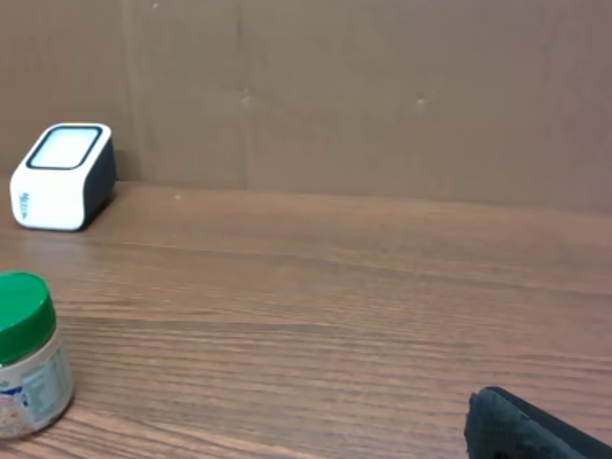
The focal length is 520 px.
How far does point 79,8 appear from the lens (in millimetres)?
582

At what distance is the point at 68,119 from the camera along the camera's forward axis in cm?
65.0

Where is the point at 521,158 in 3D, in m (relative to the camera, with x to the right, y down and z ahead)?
(0.222, -0.076, 0.591)

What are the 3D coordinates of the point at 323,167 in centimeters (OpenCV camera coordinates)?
(1.8, -7.3, 62.7)

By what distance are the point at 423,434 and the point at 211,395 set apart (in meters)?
0.132

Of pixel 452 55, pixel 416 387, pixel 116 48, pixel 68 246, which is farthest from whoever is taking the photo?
pixel 116 48

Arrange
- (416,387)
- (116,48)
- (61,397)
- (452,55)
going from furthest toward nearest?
(116,48) → (452,55) → (416,387) → (61,397)

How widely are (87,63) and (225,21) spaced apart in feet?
0.621

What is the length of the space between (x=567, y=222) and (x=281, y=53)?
34.5 centimetres

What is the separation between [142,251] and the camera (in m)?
0.505

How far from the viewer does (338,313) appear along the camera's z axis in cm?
42.7

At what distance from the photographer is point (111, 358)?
36.7 cm

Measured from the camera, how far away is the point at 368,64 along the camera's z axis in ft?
1.864

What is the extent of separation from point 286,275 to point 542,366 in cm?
20.4

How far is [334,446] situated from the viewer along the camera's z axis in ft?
1.025

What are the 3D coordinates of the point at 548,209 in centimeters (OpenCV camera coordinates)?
(25.5, -2.2, 60.7)

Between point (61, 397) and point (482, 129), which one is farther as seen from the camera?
point (482, 129)

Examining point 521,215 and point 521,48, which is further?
point 521,215

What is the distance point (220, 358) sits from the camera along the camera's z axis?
0.374 metres

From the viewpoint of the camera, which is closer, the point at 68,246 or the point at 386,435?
the point at 386,435

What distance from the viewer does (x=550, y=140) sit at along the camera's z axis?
58.0 centimetres

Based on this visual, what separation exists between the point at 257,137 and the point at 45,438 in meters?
0.415

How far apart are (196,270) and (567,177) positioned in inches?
15.79
